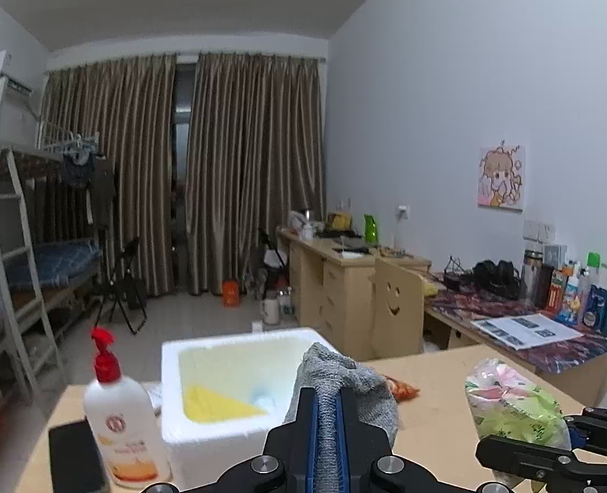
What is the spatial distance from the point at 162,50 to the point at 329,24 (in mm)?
1841

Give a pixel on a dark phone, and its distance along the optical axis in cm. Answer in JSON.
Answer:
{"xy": [72, 461], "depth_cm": 29.7}

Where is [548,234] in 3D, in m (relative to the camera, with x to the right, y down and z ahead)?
(0.979, -0.093, 1.129)

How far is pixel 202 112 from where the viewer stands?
3381 millimetres

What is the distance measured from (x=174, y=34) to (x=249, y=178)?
2.022 metres

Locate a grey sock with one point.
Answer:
(356, 384)

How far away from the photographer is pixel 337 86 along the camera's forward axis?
3396mm

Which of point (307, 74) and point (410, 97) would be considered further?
point (307, 74)

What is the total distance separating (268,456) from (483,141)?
1778 mm

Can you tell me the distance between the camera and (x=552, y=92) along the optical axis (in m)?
1.043

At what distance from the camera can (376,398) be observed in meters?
0.135

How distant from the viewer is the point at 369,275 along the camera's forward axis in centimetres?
179.8

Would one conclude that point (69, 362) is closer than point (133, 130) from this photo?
Yes

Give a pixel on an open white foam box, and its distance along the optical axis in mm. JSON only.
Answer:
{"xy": [205, 439], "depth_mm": 194}

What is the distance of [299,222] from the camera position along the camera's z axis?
10.066 ft

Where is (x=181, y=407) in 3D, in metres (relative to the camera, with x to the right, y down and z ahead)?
(-0.095, 0.118, 0.226)

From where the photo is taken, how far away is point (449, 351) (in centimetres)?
69.3

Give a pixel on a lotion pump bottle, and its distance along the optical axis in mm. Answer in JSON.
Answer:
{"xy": [121, 421], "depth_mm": 274}

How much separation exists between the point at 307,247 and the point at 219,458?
7.410ft

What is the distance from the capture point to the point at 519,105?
123.9cm

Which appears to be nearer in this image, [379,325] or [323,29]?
[379,325]
